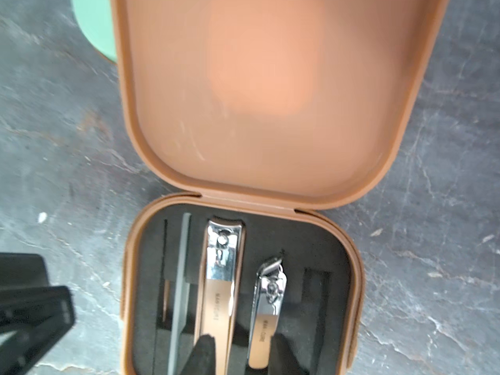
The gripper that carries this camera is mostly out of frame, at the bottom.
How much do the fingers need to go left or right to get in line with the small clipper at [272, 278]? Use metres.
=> right 0.013
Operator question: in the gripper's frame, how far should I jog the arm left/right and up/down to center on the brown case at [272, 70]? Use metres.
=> right 0.010, then up 0.086
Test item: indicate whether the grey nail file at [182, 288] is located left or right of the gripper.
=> left
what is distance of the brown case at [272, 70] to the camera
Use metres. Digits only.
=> 0.100
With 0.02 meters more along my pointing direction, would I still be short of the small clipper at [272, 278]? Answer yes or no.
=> Yes.
